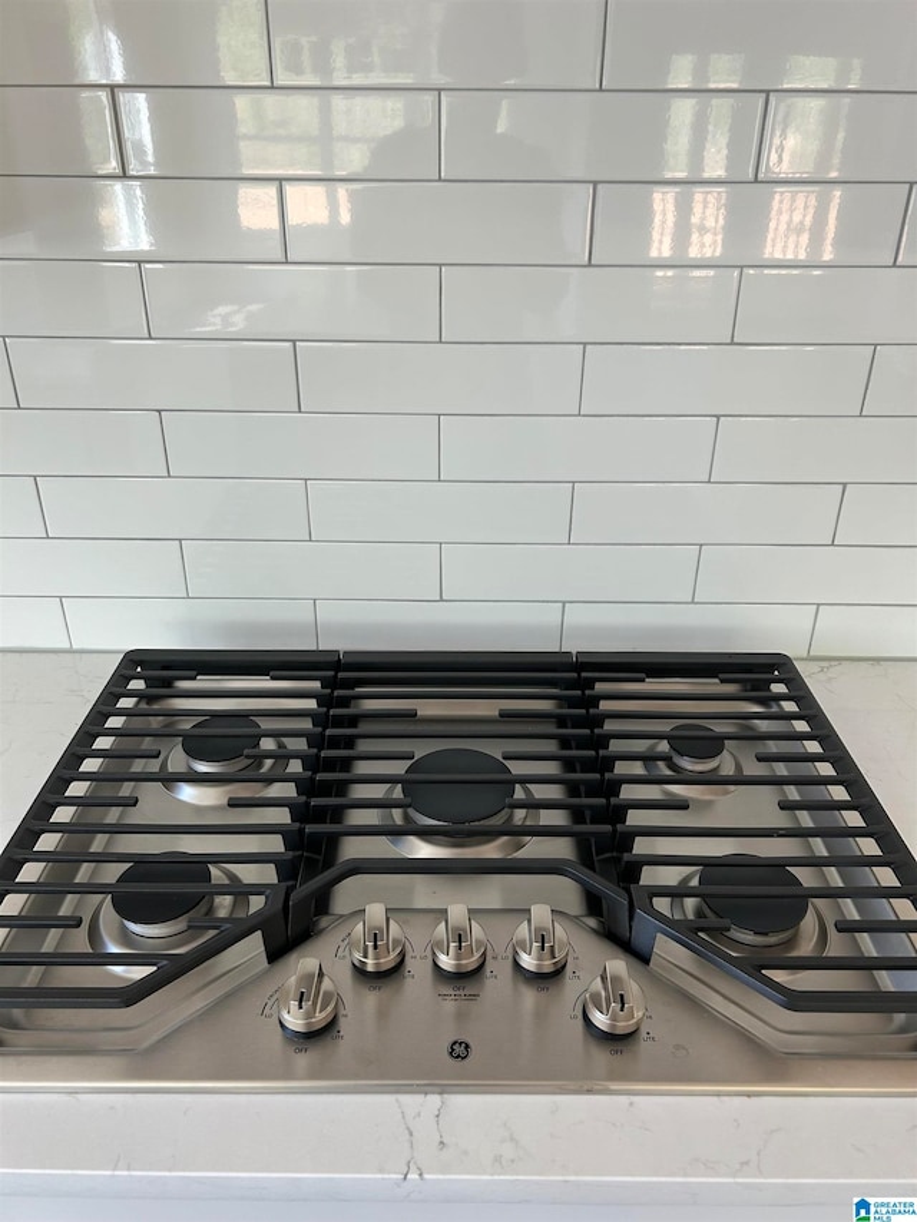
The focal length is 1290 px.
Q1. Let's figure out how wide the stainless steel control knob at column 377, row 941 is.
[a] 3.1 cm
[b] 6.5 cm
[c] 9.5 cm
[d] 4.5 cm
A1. [d]

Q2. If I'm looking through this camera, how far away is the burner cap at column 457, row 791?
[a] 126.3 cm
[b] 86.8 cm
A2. [a]

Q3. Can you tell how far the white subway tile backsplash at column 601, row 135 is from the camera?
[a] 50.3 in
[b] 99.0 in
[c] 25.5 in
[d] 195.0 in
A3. [a]

